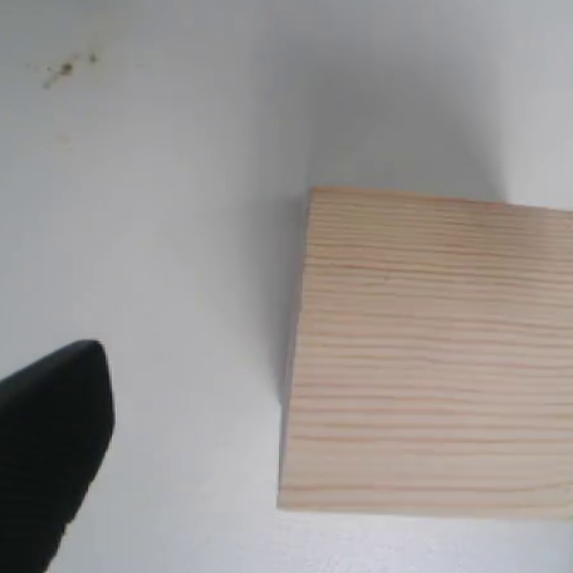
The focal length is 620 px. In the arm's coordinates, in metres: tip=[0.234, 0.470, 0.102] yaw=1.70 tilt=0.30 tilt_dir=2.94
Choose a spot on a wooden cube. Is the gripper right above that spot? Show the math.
Wooden cube: pixel (449, 360)
Going straight down, the gripper lands at: (346, 377)
Offset right in the image: about 0.025 m
Offset up in the image: about 0.004 m
Image right, in the arm's axes = (cos(yaw), sin(yaw)) = (cos(1.70), sin(1.70)) = (-0.129, 0.992)
Image up, in the arm's axes = (-sin(yaw), cos(yaw)) = (-0.992, -0.129)
Move = offset right * image right + offset up * image up = 0.025 * (-0.129, 0.992) + 0.004 * (-0.992, -0.129) = (-0.007, 0.024) m
Goal = tip + move = (0.234, 0.470) + (-0.007, 0.024) = (0.227, 0.494) m
Length of the move = sqrt((-0.007)^2 + 0.024^2) = 0.025 m
Lined up (within 0.02 m)? 0.025 >= 0.02, so no
